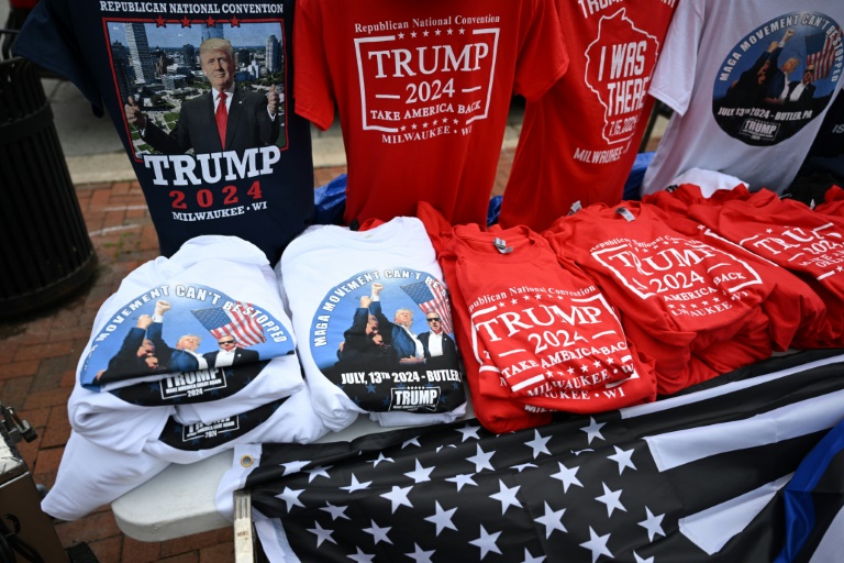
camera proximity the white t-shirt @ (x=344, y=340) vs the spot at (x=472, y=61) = the white t-shirt @ (x=344, y=340)
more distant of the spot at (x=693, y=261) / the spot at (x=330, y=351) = the spot at (x=693, y=261)
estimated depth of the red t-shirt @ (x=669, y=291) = 1.28 meters
